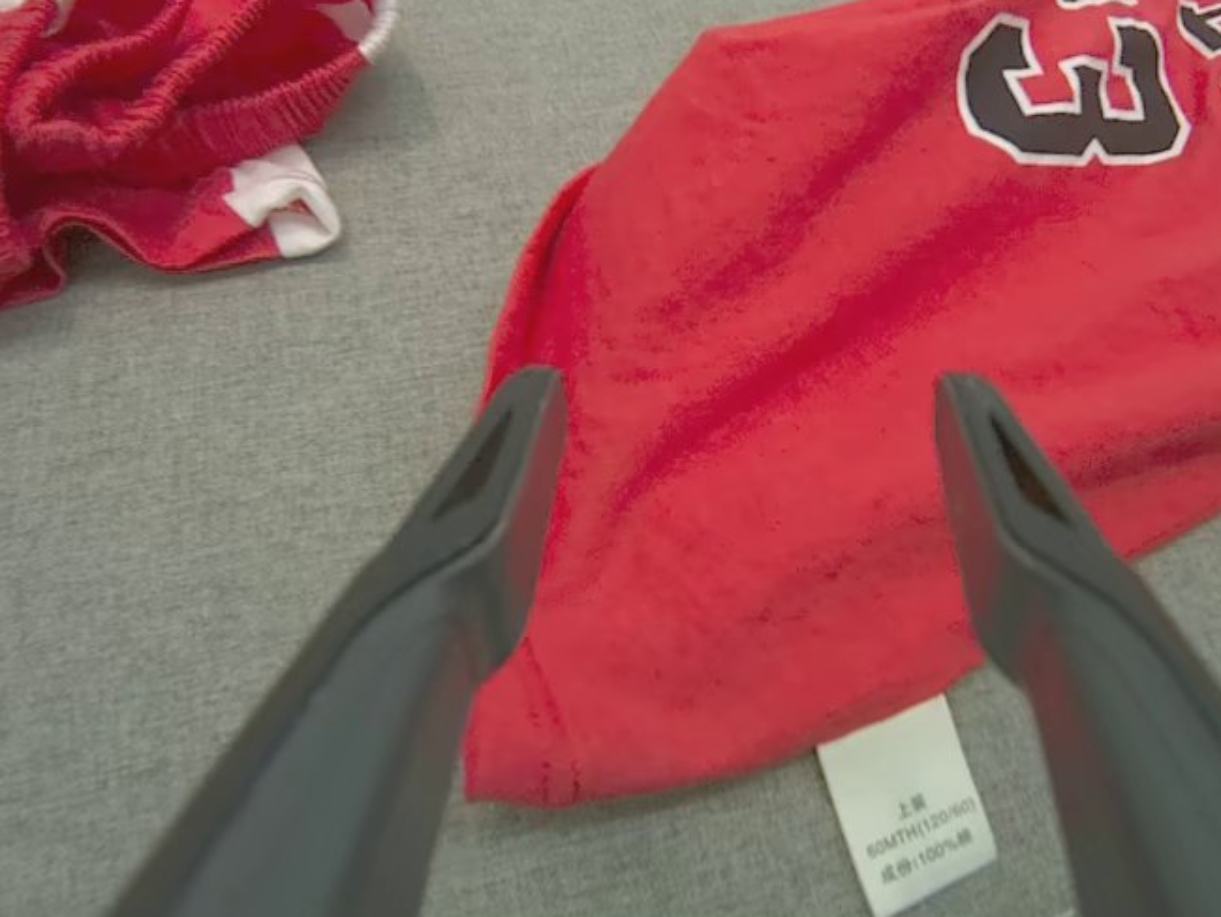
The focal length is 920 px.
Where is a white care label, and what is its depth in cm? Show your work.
Position in the image: (906, 803)
Opposite edges: (842, 832), (975, 785)
Apparent size = √((975 − 842)² + (832 − 785)²) = 141 px
Actual size ≈ 2.6 cm
Distance = focal length × actual size ÷ apparent size = 920 × 2.6 ÷ 141 = 17.0 cm
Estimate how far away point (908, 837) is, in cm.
16.4
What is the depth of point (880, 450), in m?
0.19
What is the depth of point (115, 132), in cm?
19.5
